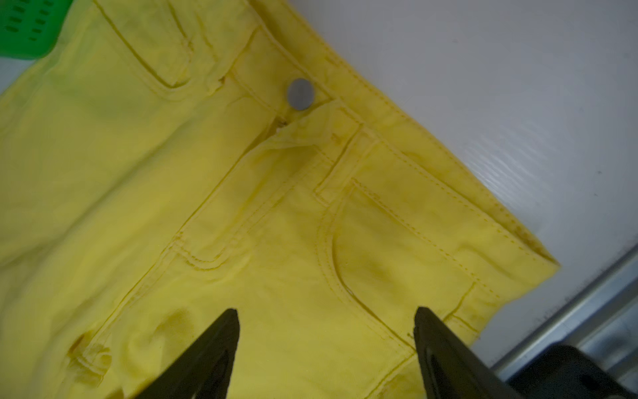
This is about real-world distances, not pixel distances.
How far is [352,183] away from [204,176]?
0.355ft

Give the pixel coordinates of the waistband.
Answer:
[431, 193]

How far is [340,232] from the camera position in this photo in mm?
153

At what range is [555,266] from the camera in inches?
5.34

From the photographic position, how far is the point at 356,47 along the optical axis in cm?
14.1

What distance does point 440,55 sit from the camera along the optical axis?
13.4cm

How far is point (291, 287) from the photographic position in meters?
0.162

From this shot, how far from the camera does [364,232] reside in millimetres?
151

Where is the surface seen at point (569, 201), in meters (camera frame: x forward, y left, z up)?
(0.132, -0.145, -0.004)

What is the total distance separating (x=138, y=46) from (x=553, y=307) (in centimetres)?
32.8

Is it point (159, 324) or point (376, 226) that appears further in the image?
point (159, 324)

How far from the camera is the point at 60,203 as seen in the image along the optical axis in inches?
7.61

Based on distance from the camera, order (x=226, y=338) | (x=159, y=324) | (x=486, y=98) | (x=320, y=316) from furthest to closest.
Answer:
(x=159, y=324) → (x=320, y=316) → (x=486, y=98) → (x=226, y=338)

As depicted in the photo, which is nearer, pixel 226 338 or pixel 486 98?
pixel 226 338

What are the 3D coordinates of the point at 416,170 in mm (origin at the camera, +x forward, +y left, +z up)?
(142, -58, 15)

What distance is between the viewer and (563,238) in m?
0.135

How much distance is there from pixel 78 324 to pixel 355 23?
33.0 centimetres

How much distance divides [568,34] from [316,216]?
0.174 meters
